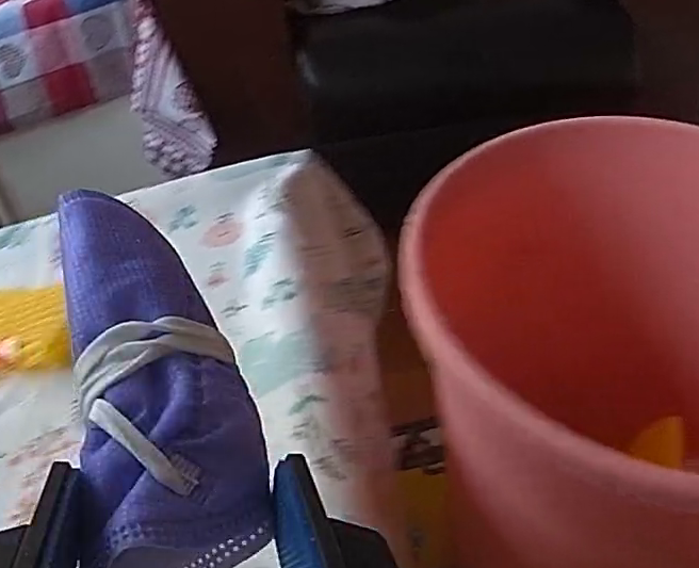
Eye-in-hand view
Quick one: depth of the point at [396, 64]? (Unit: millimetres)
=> Roughly 931 millimetres from the viewpoint.
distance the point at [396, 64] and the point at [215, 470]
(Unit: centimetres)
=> roughly 89.8 centimetres
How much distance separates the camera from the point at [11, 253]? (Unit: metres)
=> Maybe 0.360 metres.
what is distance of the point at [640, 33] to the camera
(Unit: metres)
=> About 0.949 metres from the camera.
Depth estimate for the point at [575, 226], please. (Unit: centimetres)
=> Around 33.6 centimetres.
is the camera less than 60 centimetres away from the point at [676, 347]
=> Yep
